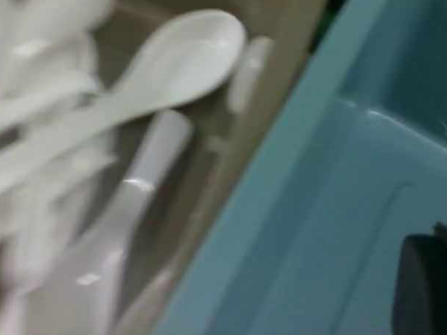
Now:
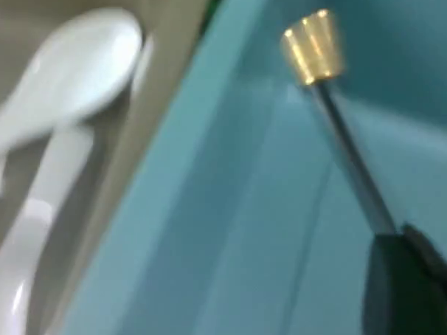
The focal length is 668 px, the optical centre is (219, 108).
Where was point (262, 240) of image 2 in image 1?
[329, 239]
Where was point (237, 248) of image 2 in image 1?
[305, 243]
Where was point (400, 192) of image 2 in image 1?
out of view
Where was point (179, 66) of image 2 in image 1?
[287, 83]
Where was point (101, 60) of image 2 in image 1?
[207, 53]
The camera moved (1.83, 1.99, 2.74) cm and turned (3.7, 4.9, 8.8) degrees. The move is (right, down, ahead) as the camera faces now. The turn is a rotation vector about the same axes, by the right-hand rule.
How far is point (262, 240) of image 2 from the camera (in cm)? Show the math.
Same point in image 1: (329, 239)
Lens distortion: small
With the camera's turn undone = (329, 239) rotated by (-3.7, -4.9, -8.8) degrees = (294, 268)
Parallax in x = 294 - 262 = 32 px
Pixels from centre = 294 - 219 = 75 px
Depth = (focal length * move right - pixels from centre * move ahead) / parallax = (668 * 1.83 - 75 * 2.74) / 32 = (1222.44 - 205.5) / 32 = 1016.94 / 32 = 31.8 cm
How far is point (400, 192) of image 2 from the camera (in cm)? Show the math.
Same point in image 1: out of view, so can't triangulate
Estimated depth ≈ 33.4 cm
